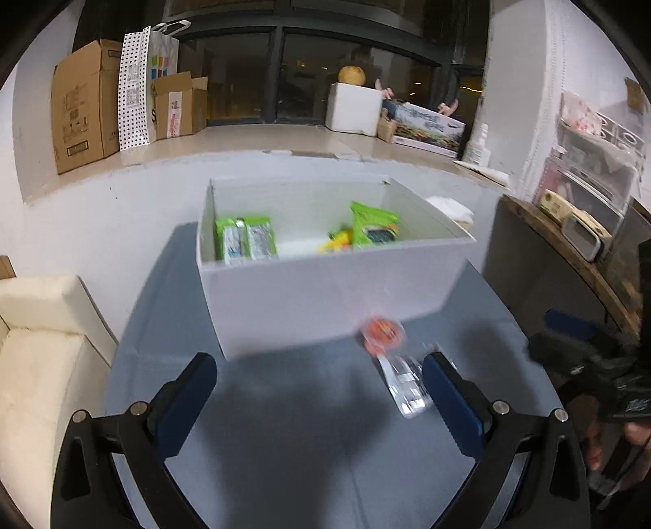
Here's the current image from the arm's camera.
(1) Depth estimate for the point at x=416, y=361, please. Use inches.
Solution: Estimated at 10.0 in.
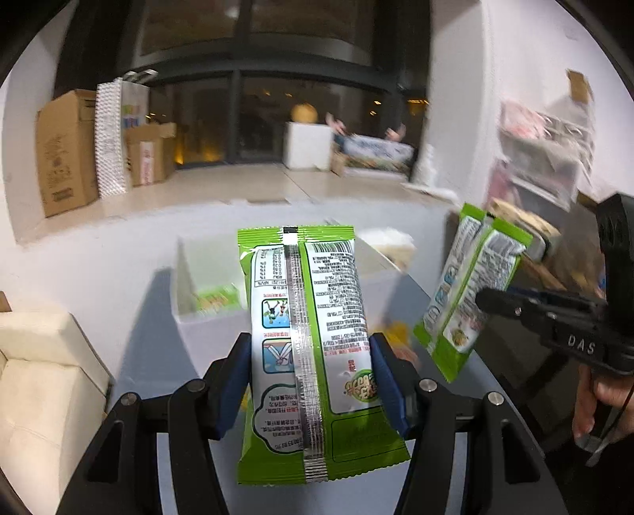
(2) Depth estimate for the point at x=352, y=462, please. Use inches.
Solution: Estimated at 3.2 in.
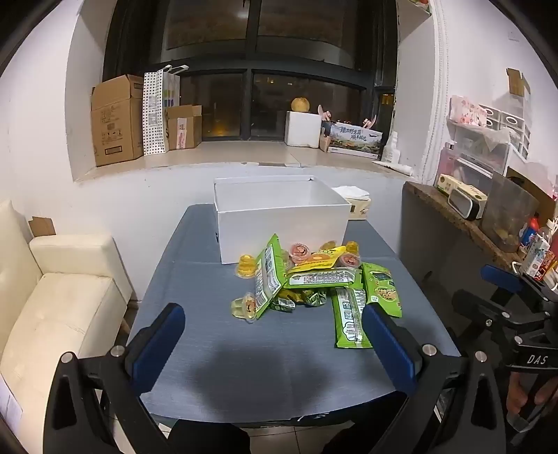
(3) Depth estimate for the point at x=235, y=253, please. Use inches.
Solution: Estimated at 16.8 in.
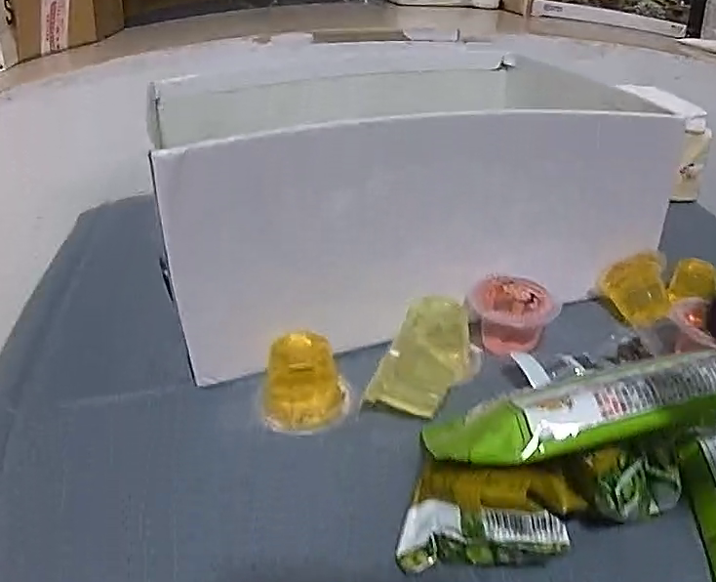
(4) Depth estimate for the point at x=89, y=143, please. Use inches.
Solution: Estimated at 20.8 in.
